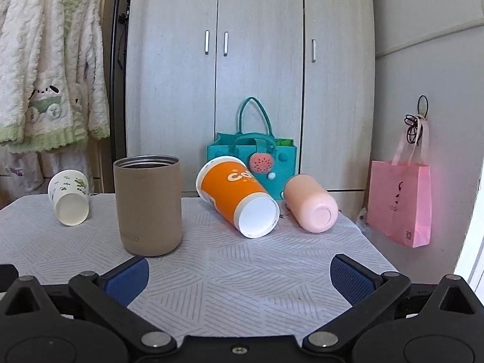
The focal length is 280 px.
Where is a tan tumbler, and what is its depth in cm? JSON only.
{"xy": [148, 205], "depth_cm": 27.6}
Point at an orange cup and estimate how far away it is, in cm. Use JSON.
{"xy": [236, 195], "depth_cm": 35.9}
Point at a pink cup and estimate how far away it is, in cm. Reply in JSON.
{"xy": [310, 201], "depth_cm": 36.2}
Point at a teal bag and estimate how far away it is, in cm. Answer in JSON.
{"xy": [252, 157], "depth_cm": 88.9}
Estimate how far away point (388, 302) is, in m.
0.068
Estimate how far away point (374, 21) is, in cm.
103.0
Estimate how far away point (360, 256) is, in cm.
31.7
